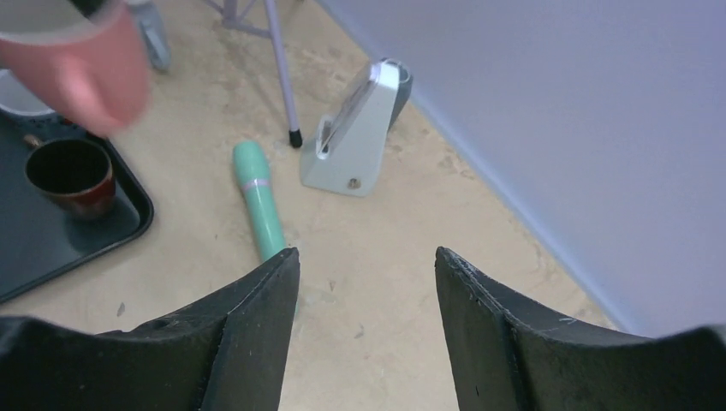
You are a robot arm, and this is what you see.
Depth-wise, along the approach, the brown cup at (68, 169) lies in front of the fingers by 21.7 cm.
The remaining forward travel before the fingers are even with the black tray at (49, 243) is 16.5 cm.
The depth of the mug at (76, 62) is 21.9 cm.
Horizontally, the mug at (76, 62) is offset from the gripper to the left.
Along the tool axis, the teal stick at (248, 156) sits beyond the tool tip by 30.2 cm.
The lateral correction needed for the teal stick at (248, 156) is to the left.
The side offset from the fingertips to the brown cup at (68, 169) works out to 31.6 cm left.
